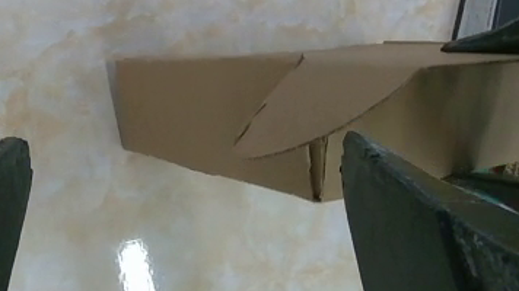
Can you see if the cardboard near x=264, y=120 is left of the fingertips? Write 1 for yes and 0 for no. 0
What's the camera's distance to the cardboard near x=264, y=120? 9.6 inches
